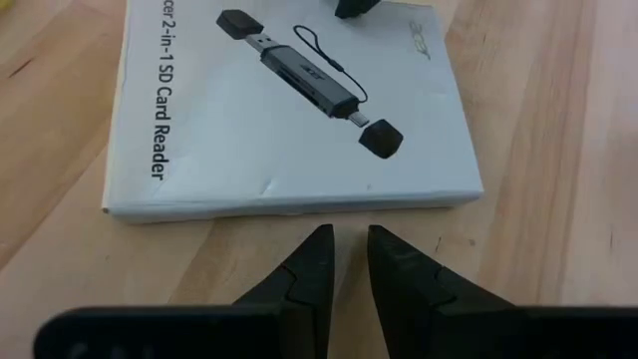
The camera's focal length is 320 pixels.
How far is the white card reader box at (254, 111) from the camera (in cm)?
10.5
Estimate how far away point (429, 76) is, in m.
0.120
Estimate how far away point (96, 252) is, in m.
0.092
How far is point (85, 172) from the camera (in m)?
0.097
